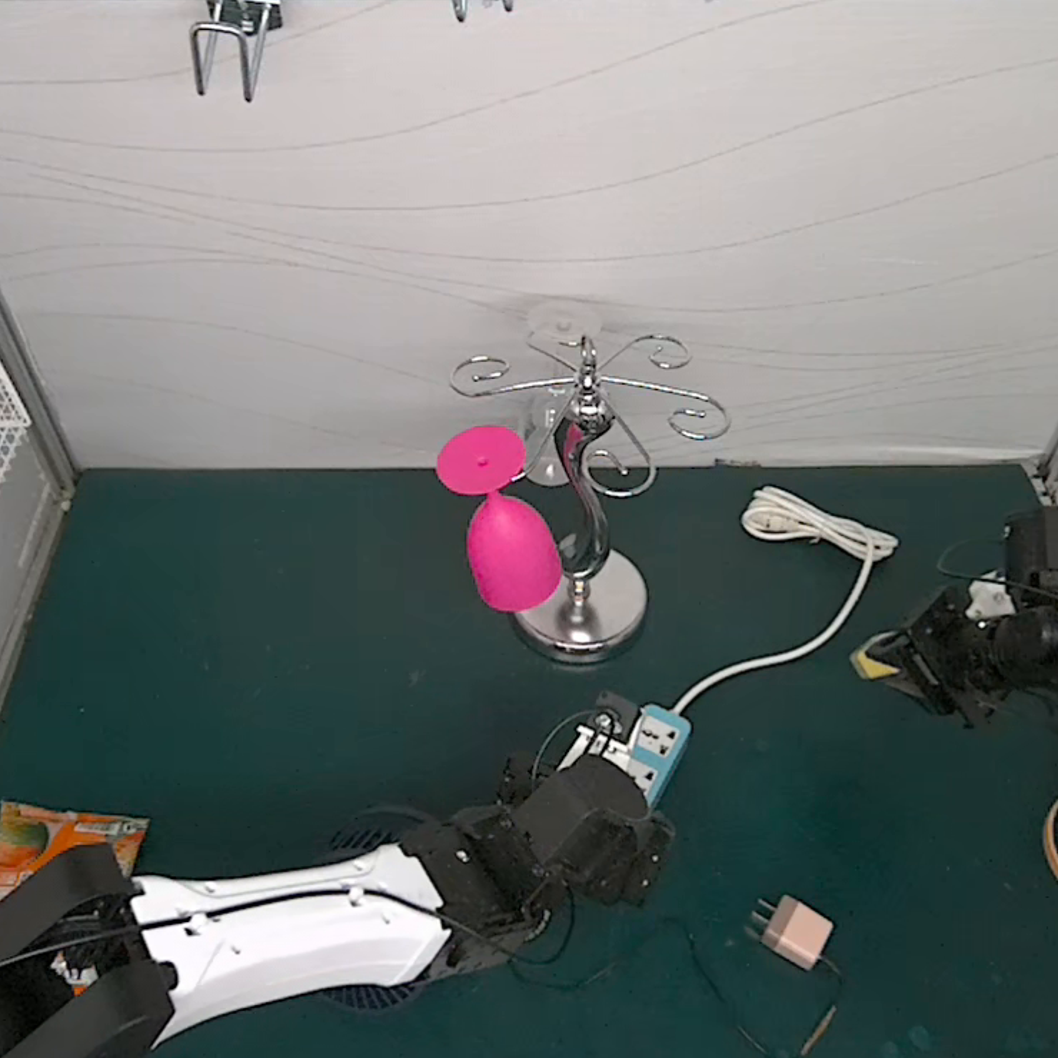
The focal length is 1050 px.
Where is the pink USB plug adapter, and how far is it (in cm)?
(791, 925), 86.5 cm
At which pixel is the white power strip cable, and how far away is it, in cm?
(769, 513), 115.9 cm
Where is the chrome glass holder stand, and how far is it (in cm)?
(585, 446), 93.5 cm
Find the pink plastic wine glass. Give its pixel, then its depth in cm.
(512, 556), 93.3 cm
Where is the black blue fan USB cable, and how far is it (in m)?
(686, 927), 0.885 m
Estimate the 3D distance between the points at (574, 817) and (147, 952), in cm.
25.5
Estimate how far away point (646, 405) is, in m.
0.910
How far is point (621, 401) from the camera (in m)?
0.916
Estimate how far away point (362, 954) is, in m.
0.550
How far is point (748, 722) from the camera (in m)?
1.023
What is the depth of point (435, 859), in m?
0.616
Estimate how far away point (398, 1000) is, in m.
0.797
